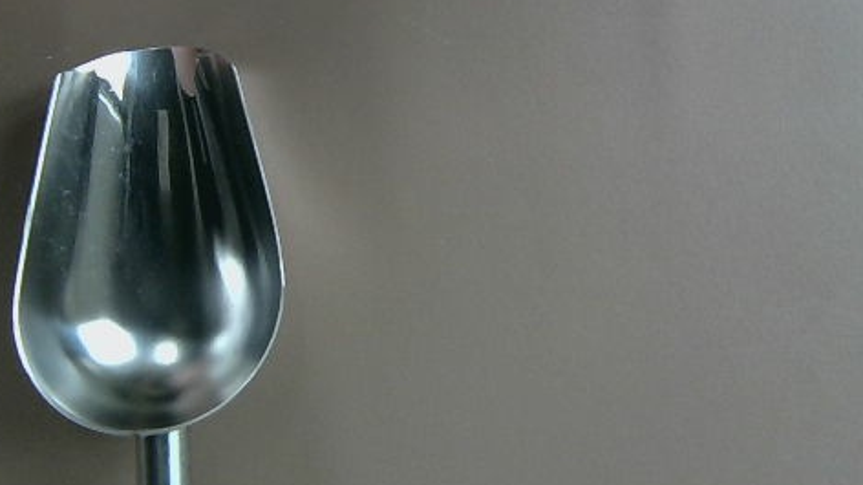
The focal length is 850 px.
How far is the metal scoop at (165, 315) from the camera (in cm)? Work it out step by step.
Physical size: about 9.8 cm
Edge pixels: (13, 292), (275, 332)
Size in the image = sqrt((275 - 13)^2 + (332 - 292)^2) = 265 px
Distance = focal length * physical size / size in the image = 850 * 9.8 / 265 = 31.4 cm
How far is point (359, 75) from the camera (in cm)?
36.0
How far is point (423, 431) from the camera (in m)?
0.359
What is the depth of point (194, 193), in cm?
33.3
